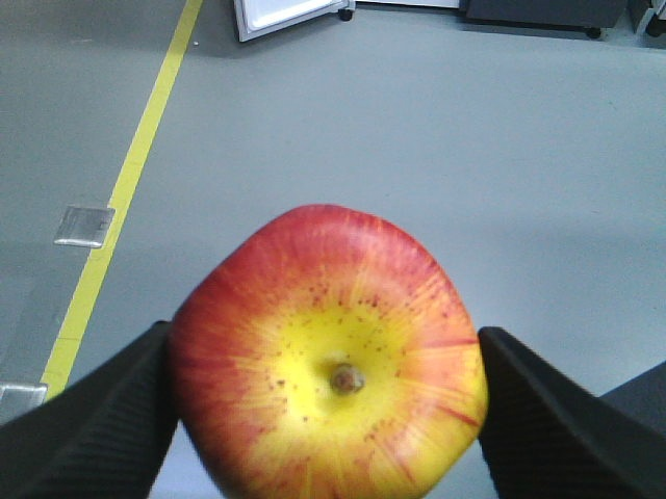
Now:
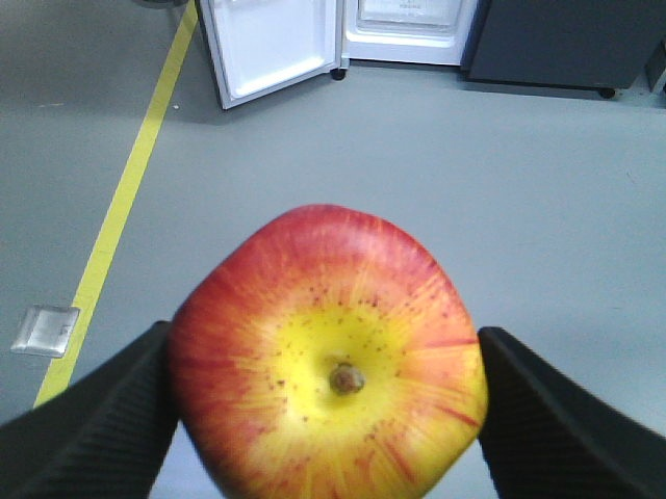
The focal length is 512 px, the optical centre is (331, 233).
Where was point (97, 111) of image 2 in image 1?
[123, 46]
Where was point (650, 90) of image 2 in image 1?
[634, 32]
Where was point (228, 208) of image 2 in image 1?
[246, 128]
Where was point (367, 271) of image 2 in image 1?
moved
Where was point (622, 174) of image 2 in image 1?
[606, 103]
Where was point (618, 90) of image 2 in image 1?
[604, 30]
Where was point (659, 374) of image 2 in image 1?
[632, 266]
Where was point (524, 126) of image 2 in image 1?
[517, 61]
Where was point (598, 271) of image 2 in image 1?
[581, 183]
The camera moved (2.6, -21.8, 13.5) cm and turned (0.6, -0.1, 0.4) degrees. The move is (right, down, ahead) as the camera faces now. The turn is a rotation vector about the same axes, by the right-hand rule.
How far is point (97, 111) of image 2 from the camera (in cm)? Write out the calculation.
In image 1: (123, 46)
Lens distortion: small
With the camera's turn undone = (123, 46) rotated by (-0.6, 0.1, -0.4) degrees = (124, 54)
Shift in y = 54 − 111 = -57 px
Pixels from centre = 54 − 233 = -179 px
Depth = (focal length × move down − pixels from centre × move ahead) / shift = (512 × (-21.8) − (-179) × 13.5) / (-57) = (-11161.6 − (-2416.5)) / (-57) = -8745.1 / (-57) = 153.4 cm
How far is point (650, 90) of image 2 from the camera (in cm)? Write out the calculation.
In image 1: (634, 32)
Lens distortion: small
With the camera's turn undone = (634, 32) rotated by (-0.6, 0.1, -0.4) degrees = (633, 36)
Shift in y = 36 − 90 = -54 px
Pixels from centre = 36 − 233 = -197 px
Depth = (focal length × move down − pixels from centre × move ahead) / shift = (512 × (-21.8) − (-197) × 13.5) / (-54) = (-11161.6 − (-2659.5)) / (-54) = -8502.1 / (-54) = 157.4 cm
